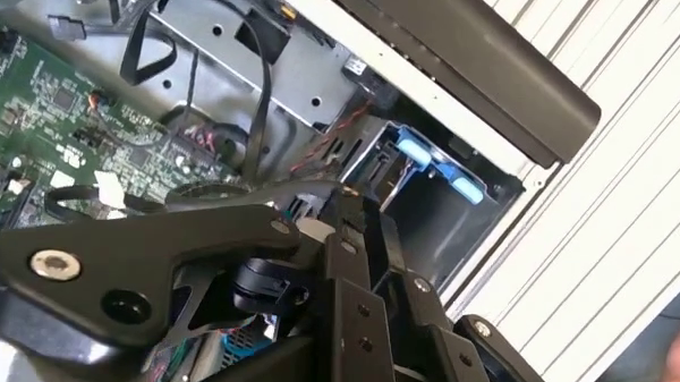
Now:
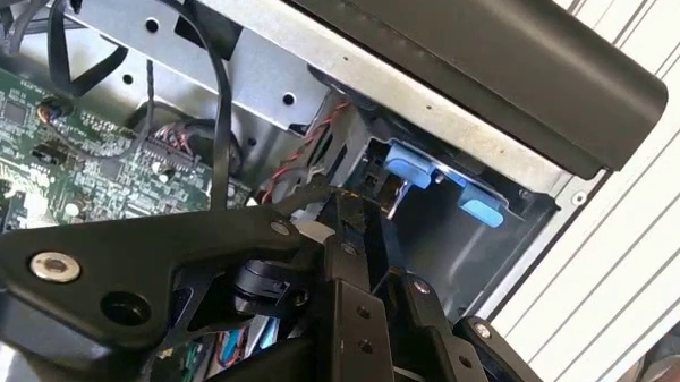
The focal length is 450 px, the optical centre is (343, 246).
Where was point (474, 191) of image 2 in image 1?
[461, 175]
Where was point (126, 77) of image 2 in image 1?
[166, 82]
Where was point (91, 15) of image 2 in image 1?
[170, 16]
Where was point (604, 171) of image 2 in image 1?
[558, 163]
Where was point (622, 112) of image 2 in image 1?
[571, 119]
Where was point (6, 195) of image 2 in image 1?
[37, 171]
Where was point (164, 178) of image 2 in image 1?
[187, 170]
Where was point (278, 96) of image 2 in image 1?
[308, 98]
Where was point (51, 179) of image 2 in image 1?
[82, 161]
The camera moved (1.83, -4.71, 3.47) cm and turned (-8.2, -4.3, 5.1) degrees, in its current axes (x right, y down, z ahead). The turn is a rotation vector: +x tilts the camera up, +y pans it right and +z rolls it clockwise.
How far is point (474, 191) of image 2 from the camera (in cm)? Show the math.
Match in image 1: (461, 175)
Lens distortion: small
Without the rotation = (461, 175) rotated by (8.2, 4.3, -5.1) degrees = (493, 92)
Disparity in y = 92 - 191 = -99 px
Pixels from centre = 92 - 246 = -154 px
Depth = (focal length · move down - pixels from centre · move ahead) / disparity = (450 · (-4.71) - (-154) · 3.47) / (-99) = (-2119.5 - (-534.38)) / (-99) = -1585.12 / (-99) = 16.0 cm
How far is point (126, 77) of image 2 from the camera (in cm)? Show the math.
Match in image 1: (166, 82)
Lens distortion: small
Without the rotation = (166, 82) rotated by (8.2, 4.3, -5.1) degrees = (177, 27)
Disparity in x = 177 - 126 = 51 px
Pixels from centre = 177 - 343 = -166 px
Depth = (focal length · move right - pixels from centre · move ahead) / disparity = (450 · 1.83 - (-166) · 3.47) / 51 = (823.5 - (-576.02)) / 51 = 1399.52 / 51 = 27.4 cm
